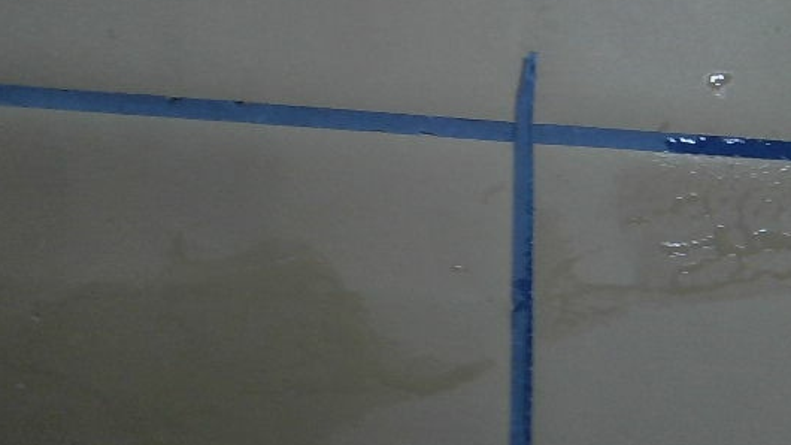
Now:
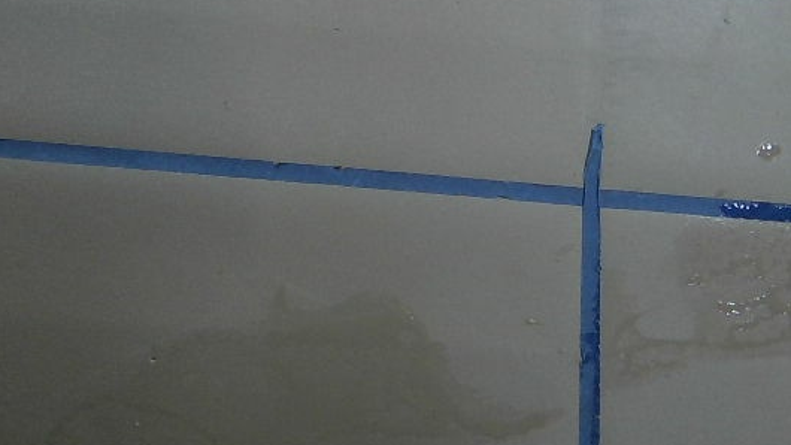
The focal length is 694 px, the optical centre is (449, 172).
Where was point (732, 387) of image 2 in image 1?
[675, 333]
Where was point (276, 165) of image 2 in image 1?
[171, 101]
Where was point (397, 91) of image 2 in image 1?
[308, 18]
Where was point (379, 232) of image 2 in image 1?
[288, 173]
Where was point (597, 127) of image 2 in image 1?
[530, 56]
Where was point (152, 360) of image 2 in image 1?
[34, 319]
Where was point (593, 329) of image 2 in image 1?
[525, 275]
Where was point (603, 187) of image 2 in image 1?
[536, 121]
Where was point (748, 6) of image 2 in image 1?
out of view
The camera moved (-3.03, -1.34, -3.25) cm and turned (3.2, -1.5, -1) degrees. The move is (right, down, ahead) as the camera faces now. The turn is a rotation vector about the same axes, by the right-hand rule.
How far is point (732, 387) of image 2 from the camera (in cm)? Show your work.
Same point in image 1: (675, 333)
Lens distortion: small
Without the rotation = (675, 333) rotated by (-3.2, 1.5, 1) degrees = (696, 380)
Disparity in x = 696 − 732 = -36 px
Pixels from centre = 696 − 449 = 247 px
Depth = (focal length × move right − pixels from centre × move ahead) / disparity = (694 × (-3.03) − 247 × (-3.25)) / (-36) = (-2102.82 − (-802.75)) / (-36) = -1300.07 / (-36) = 36.1 cm
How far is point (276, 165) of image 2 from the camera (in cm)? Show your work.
Same point in image 1: (171, 101)
Lens distortion: small
Without the rotation = (171, 101) rotated by (-3.2, 1.5, 1) degrees = (194, 136)
Disparity in x = 194 − 276 = -82 px
Pixels from centre = 194 − 449 = -255 px
Depth = (focal length × move right − pixels from centre × move ahead) / disparity = (694 × (-3.03) − (-255) × (-3.25)) / (-82) = (-2102.82 − 828.75) / (-82) = -2931.57 / (-82) = 35.8 cm
